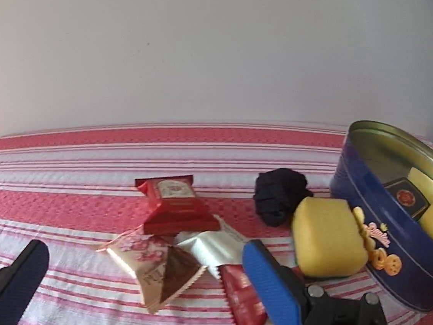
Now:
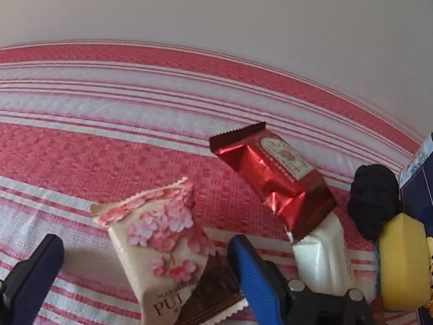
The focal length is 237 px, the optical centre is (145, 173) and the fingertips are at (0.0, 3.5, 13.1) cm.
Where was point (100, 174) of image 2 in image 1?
[72, 214]
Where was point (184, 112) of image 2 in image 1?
[128, 172]
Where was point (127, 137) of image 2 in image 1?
[89, 192]
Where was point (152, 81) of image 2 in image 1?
[109, 155]
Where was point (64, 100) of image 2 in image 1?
[51, 174]
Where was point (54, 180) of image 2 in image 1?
[45, 220]
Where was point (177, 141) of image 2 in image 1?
[121, 190]
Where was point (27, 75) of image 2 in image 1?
[26, 158]
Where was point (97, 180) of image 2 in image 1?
[70, 217]
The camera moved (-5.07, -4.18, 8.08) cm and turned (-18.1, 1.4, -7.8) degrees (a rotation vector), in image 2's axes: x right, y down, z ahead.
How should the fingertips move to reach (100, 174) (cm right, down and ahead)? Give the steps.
In image 1: (72, 214)
Lens distortion: small
Without the rotation = (72, 214) rotated by (18.1, -1.4, 7.8) degrees = (66, 128)
Parallax in y = 128 - 174 = -46 px
Pixels from centre = 128 - 173 = -45 px
Depth = (focal length * move down - pixels from centre * move ahead) / parallax = (237 * (-4.18) - (-45) * 8.08) / (-46) = (-990.66 - (-363.6)) / (-46) = -627.06 / (-46) = 13.6 cm
Right of the camera = (x - centre x) * depth / focal length = (100 - 145) * 13.6 / 237 = -2.6 cm
Down from the camera = (y - centre y) * depth / focal length = (174 - 173) * 13.6 / 237 = 0.1 cm
Offset = (right, down, depth) - fingertips = (-2.6, 0.1, 13.6) - (0.0, 3.5, 13.1) = (-2.6, -3.4, 0.5) cm
Between the fingers? no
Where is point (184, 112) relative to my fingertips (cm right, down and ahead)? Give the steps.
In image 1: (128, 172)
Lens distortion: small
Without the rotation = (128, 172) rotated by (18.1, -1.4, 7.8) degrees = (127, 92)
Parallax in x = 127 - 184 = -57 px
Pixels from centre = 127 - 145 = -18 px
Depth = (focal length * move right - pixels from centre * move ahead) / parallax = (237 * (-5.07) - (-18) * 8.08) / (-57) = (-1201.59 - (-145.44)) / (-57) = -1056.15 / (-57) = 18.5 cm
Right of the camera ~ 3.2 cm
Down from the camera ~ -5.0 cm
Offset = (right, down, depth) - fingertips = (3.2, -5.0, 18.5) - (0.0, 3.5, 13.1) = (3.2, -8.5, 5.4) cm
Between the fingers? no
